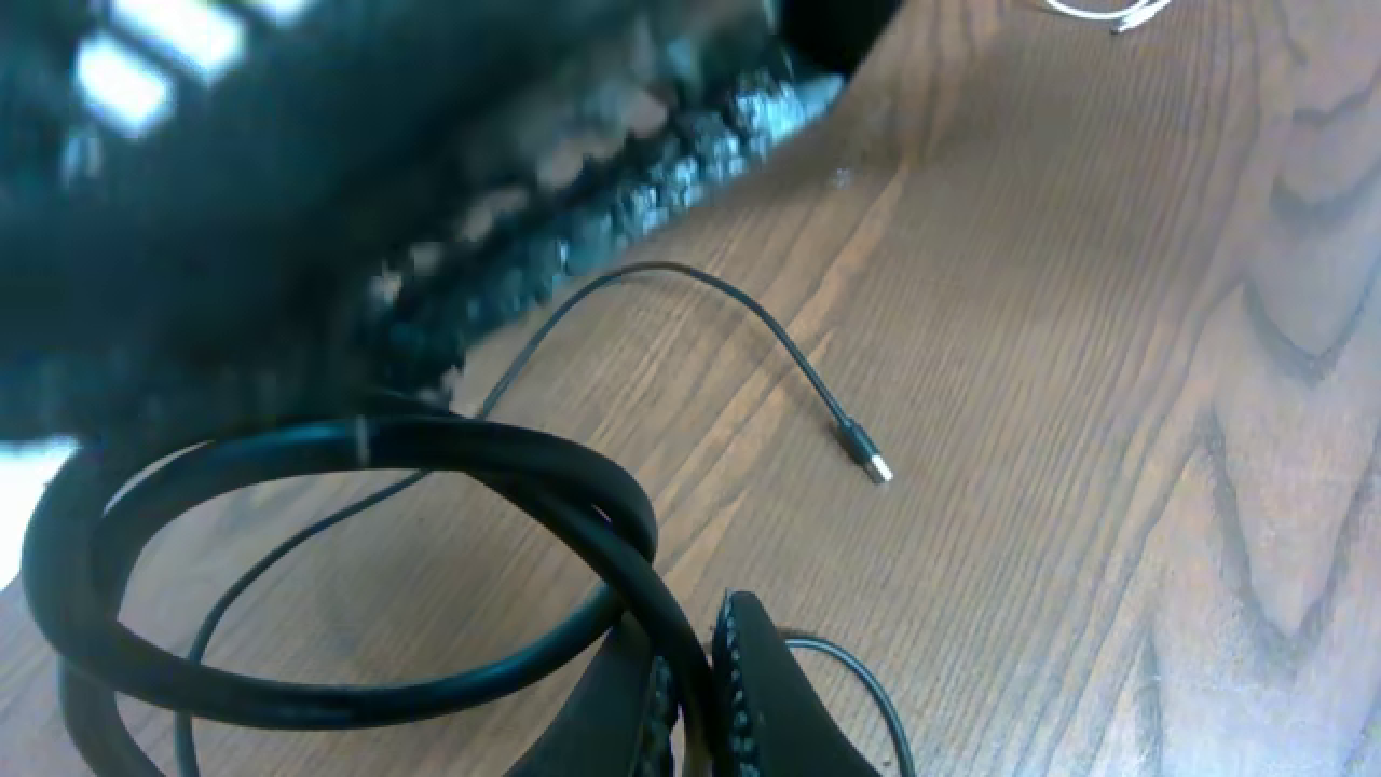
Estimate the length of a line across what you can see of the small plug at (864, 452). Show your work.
True span ≈ 3.4 cm
Endpoints: (844, 425), (886, 481)
Apparent span = √((886 - 844)² + (481 - 425)²) = 70 px
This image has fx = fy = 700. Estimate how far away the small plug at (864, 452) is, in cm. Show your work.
Distance from the camera = focal length × true span / apparent span = 700 × 3.4 / 70 = 34.0 cm
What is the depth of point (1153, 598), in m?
0.294
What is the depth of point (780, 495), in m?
0.345
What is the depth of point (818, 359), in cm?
38.1
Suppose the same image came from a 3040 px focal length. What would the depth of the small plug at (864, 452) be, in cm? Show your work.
Distance from the camera = focal length × true span / apparent span = 3040 × 3.4 / 70 = 147.7 cm
